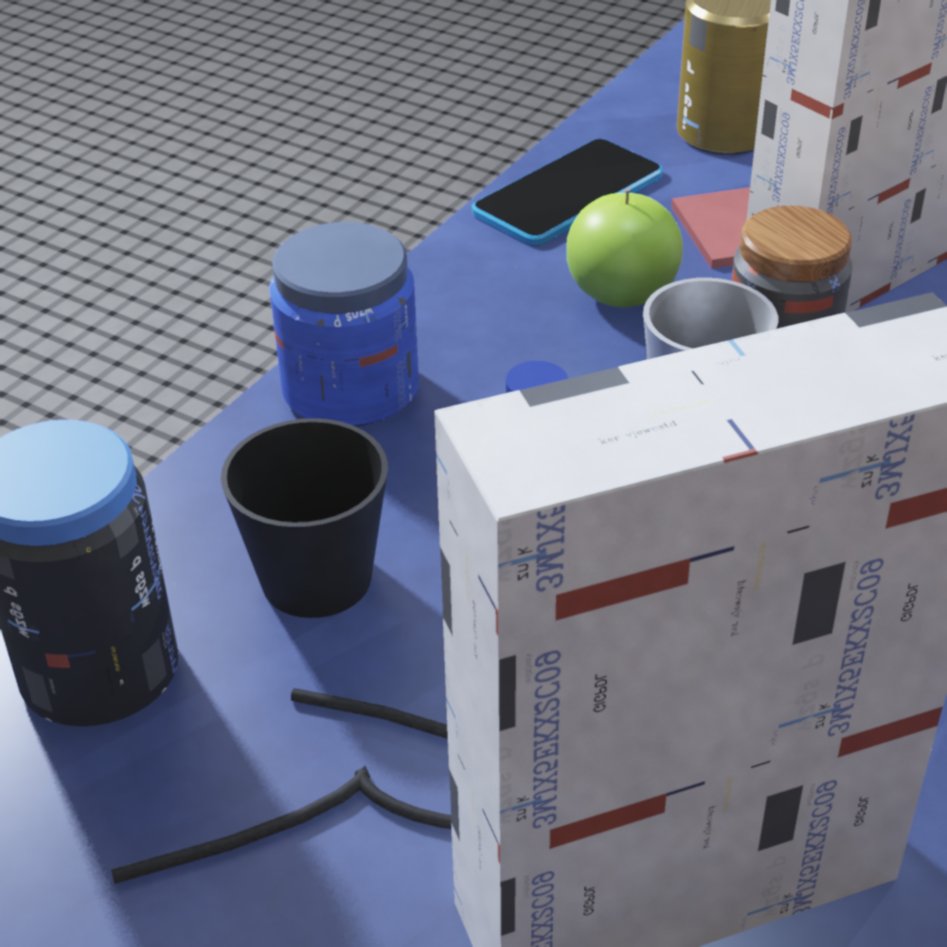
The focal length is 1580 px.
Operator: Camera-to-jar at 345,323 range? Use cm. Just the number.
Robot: 90.3
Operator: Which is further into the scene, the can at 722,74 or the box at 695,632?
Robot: can
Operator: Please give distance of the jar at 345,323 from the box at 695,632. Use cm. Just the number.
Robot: 41.2
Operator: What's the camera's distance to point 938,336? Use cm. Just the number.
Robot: 54.6
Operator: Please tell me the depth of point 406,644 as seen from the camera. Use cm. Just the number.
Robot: 82.1
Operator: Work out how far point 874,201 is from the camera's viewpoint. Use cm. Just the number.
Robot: 99.0
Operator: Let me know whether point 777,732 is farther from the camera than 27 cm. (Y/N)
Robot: Y.
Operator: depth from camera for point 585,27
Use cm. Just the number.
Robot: 294.2
